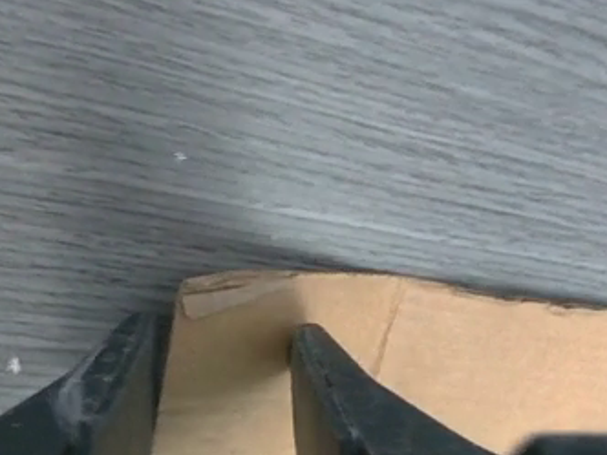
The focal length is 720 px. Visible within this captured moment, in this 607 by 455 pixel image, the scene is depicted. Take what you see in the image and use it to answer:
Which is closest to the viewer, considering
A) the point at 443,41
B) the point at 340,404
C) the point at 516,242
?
the point at 340,404

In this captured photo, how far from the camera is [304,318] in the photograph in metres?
0.155

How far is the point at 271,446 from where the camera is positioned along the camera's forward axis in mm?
160

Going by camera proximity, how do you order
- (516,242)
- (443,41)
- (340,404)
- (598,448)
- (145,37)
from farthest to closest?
1. (516,242)
2. (443,41)
3. (145,37)
4. (340,404)
5. (598,448)

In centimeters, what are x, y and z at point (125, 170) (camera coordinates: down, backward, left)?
(-1.1, -13.7, 3.5)

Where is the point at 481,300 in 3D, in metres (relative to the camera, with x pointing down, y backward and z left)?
(0.018, -0.176, -0.042)

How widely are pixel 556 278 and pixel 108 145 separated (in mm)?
118

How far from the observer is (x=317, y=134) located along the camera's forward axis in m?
0.151

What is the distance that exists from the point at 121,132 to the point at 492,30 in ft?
0.275

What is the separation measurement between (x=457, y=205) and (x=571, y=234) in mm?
35

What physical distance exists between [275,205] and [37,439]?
0.082 meters

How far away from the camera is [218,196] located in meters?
0.146

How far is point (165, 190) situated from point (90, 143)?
0.018 metres

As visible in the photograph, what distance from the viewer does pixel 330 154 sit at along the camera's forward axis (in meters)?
0.154

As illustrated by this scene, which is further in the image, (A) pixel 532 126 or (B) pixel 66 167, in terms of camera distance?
(A) pixel 532 126

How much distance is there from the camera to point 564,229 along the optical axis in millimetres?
184

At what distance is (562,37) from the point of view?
169 millimetres

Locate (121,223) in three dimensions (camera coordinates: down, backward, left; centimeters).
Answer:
(-0.1, -14.0, 3.6)

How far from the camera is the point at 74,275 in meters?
0.139

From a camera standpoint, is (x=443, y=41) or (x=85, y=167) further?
(x=443, y=41)

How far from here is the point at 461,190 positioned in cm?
16.9

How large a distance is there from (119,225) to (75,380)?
1.74 inches

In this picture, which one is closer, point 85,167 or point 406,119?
point 85,167
